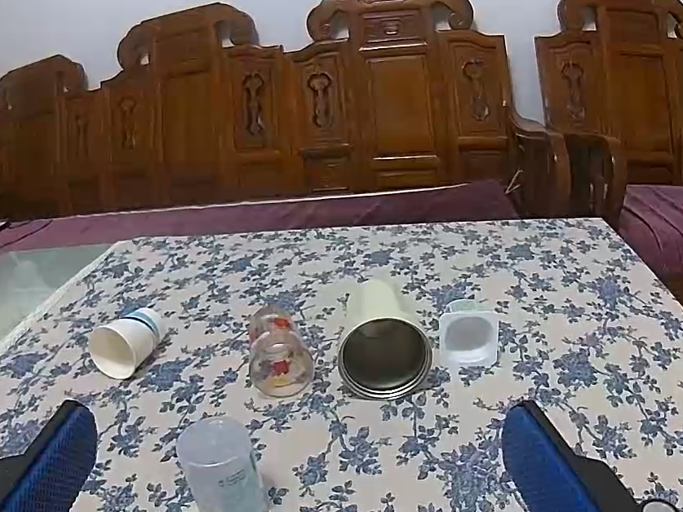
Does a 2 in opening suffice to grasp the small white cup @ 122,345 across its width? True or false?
False
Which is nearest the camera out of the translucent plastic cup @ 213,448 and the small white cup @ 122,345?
The translucent plastic cup
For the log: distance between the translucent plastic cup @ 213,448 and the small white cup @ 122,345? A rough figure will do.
10 in
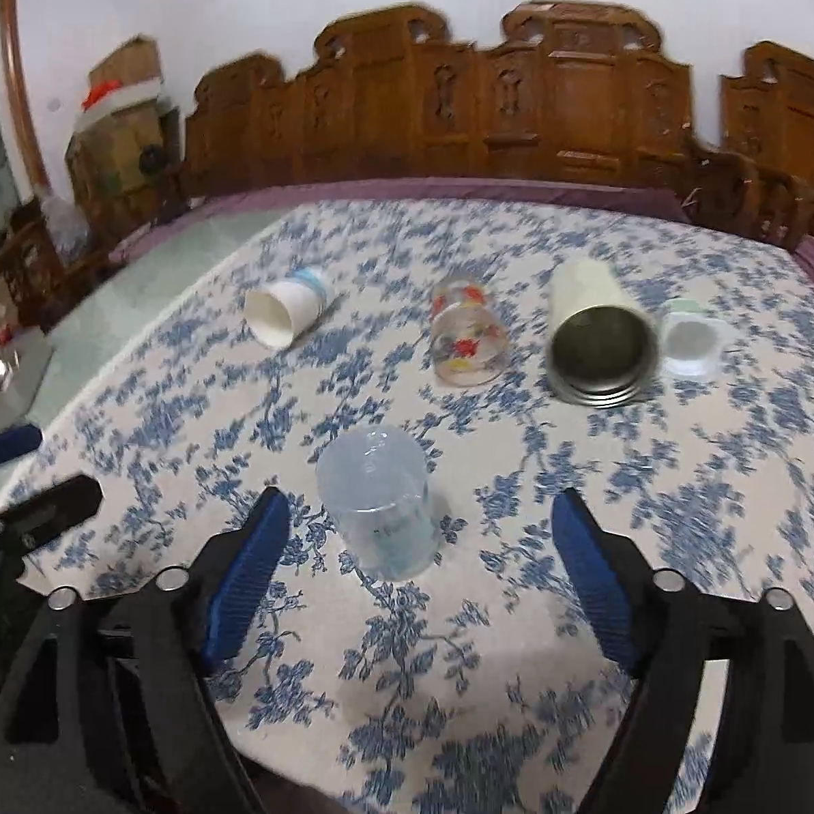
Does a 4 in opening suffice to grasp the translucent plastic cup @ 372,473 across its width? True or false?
True
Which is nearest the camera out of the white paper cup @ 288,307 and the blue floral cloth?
The blue floral cloth
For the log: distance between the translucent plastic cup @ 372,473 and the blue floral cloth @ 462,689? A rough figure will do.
5 in
